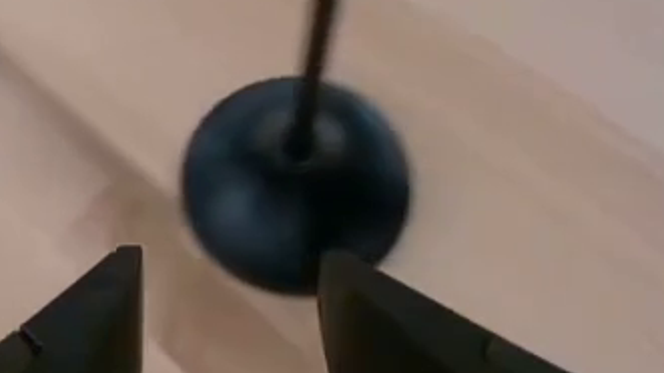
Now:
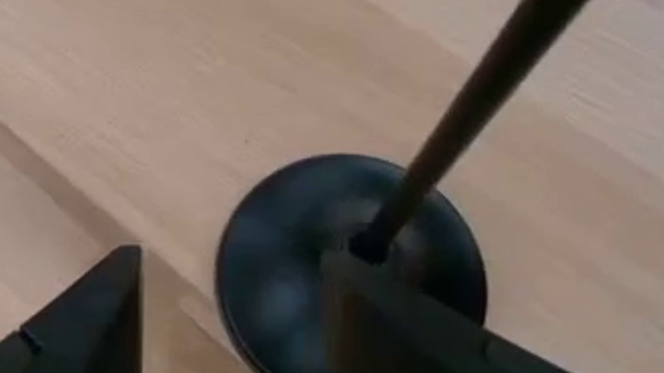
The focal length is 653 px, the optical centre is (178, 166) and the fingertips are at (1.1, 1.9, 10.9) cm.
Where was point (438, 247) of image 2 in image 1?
[368, 155]
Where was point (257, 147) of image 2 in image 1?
[224, 75]
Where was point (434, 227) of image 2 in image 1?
[360, 134]
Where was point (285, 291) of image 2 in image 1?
[236, 192]
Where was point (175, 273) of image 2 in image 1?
[150, 185]
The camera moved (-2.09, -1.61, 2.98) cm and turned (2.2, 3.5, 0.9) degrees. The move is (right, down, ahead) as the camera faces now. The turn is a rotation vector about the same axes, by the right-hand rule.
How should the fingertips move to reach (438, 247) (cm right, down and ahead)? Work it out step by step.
Same point in image 1: (368, 155)
Lens distortion: small
With the camera's turn undone = (368, 155) rotated by (-2.2, -3.5, -0.9) degrees = (325, 177)
Parallax in x = 325 - 438 = -113 px
Pixels from centre = 325 - 178 = 147 px
Depth = (focal length · move right - pixels from centre · move ahead) / parallax = (653 · (-2.09) - 147 · 2.98) / (-113) = (-1364.77 - 438.06) / (-113) = -1802.83 / (-113) = 16.0 cm
Right of the camera = (x - centre x) · depth / focal length = (438 - 178) · 16.0 / 653 = 6.4 cm
Down from the camera = (y - centre y) · depth / focal length = (247 - 166) · 16.0 / 653 = 2.0 cm
From the fingertips = (right, down, depth) - fingertips = (6.4, 2.0, 16.0) - (1.1, 1.9, 10.9) = (5.3, 0.1, 5.1) cm
Between the fingers? no
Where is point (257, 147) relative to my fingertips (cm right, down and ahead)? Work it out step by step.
Same point in image 1: (224, 75)
Lens distortion: small
With the camera's turn undone = (224, 75) rotated by (-2.2, -3.5, -0.9) degrees = (183, 100)
Parallax in x = 183 - 257 = -74 px
Pixels from centre = 183 - 178 = 5 px
Depth = (focal length · move right - pixels from centre · move ahead) / parallax = (653 · (-2.09) - 5 · 2.98) / (-74) = (-1364.77 - 14.9) / (-74) = -1379.67 / (-74) = 18.6 cm
Right of the camera = (x - centre x) · depth / focal length = (257 - 178) · 18.6 / 653 = 2.3 cm
Down from the camera = (y - centre y) · depth / focal length = (147 - 166) · 18.6 / 653 = -0.5 cm
From the fingertips = (right, down, depth) - fingertips = (2.3, -0.5, 18.6) - (1.1, 1.9, 10.9) = (1.2, -2.4, 7.7) cm
Between the fingers? no
